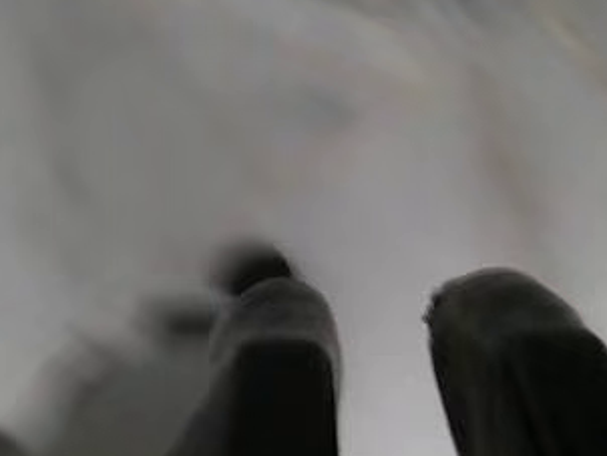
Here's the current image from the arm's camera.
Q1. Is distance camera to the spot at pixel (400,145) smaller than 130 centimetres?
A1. Yes.

